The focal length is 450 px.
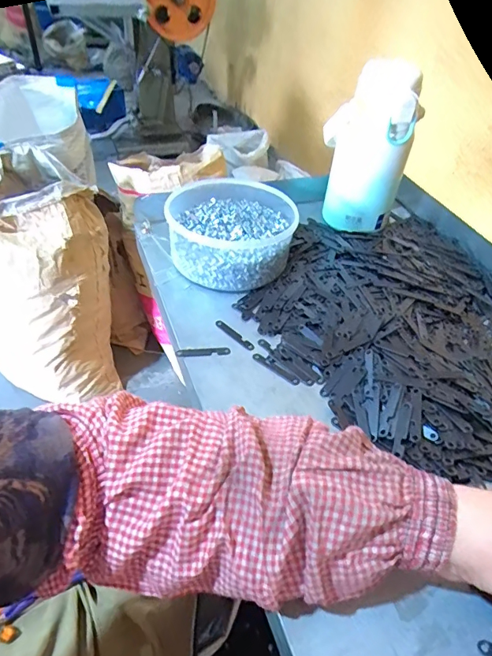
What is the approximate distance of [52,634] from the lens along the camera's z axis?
39.0 centimetres

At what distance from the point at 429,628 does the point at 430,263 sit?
1.276 ft

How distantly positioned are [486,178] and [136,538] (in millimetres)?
1553

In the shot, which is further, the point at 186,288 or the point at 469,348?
the point at 186,288

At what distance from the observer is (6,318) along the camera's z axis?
3.999ft

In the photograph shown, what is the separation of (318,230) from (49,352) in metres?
0.921

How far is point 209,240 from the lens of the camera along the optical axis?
508 millimetres

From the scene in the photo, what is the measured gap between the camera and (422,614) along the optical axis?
280 millimetres

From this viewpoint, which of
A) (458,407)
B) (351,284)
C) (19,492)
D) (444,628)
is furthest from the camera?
(351,284)

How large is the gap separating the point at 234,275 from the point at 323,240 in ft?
0.525

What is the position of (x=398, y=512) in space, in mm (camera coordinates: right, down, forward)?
(83, 100, 243)

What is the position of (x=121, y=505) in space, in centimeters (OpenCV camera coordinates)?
(-7.3, 10.4, 26.3)

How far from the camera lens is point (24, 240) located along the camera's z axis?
1.090 meters

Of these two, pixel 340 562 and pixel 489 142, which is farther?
pixel 489 142

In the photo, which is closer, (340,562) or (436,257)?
(340,562)

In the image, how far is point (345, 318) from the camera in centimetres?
45.9

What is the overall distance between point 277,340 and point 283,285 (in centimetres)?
8.8

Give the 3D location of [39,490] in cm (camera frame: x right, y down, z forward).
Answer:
(-10.8, 8.5, 23.5)

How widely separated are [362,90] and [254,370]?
1.144 ft

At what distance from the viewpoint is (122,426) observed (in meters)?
0.278

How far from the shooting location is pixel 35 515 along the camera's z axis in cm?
23.2

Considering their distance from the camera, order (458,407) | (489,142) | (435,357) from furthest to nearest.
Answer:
(489,142) → (435,357) → (458,407)

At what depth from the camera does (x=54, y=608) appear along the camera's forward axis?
40.6cm
